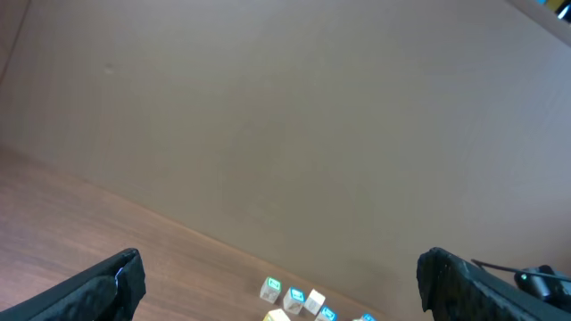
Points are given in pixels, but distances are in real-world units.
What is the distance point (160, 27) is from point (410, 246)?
0.728m

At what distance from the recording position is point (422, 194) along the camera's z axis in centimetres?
66.5

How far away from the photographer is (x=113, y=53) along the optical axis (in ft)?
1.865

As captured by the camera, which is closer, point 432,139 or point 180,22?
point 180,22

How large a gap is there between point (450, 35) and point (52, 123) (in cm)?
83.7

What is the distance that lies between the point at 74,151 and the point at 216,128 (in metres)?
0.302

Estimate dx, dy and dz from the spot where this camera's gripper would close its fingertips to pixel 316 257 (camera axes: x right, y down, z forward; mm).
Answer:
(70, 193, 588)

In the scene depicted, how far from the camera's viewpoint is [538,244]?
27.74 inches

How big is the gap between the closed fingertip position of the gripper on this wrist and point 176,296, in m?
0.427

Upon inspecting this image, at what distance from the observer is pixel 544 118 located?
0.637 metres

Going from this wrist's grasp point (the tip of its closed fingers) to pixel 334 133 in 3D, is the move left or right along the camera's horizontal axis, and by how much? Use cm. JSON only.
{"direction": "right", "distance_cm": 10.2}

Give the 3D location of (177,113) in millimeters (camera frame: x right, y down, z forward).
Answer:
(-226, -99, 599)

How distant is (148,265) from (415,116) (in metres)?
0.593

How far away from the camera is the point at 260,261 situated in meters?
0.660

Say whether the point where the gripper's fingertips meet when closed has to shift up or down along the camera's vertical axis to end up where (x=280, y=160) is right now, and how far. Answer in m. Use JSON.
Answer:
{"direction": "up", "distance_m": 0.037}

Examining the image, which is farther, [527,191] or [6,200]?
[527,191]

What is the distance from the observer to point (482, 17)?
583mm

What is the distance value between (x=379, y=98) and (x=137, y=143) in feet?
1.703

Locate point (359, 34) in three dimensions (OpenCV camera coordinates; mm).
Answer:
(145, -257, 582)

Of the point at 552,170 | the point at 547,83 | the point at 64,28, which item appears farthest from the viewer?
the point at 552,170

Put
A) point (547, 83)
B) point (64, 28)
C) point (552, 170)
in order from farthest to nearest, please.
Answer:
point (552, 170)
point (547, 83)
point (64, 28)

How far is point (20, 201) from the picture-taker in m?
0.470

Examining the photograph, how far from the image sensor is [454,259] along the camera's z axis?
0.269 feet

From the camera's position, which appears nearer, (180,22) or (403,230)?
(180,22)

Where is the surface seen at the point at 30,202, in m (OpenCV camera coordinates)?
(-0.427, 0.069, 0.477)

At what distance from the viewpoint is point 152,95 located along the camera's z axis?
589 mm

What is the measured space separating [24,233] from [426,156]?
2.426 ft
